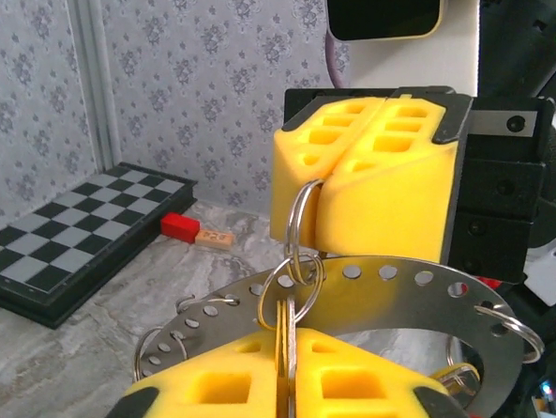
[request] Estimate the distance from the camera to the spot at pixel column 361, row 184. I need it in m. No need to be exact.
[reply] 0.08
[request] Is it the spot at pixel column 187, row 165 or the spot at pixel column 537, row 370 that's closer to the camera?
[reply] spot at pixel column 537, row 370
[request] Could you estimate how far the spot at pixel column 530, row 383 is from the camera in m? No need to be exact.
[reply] 0.41
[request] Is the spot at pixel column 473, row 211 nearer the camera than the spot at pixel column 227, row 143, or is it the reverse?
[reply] spot at pixel column 473, row 211
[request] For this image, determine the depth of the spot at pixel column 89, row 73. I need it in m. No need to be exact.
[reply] 0.73
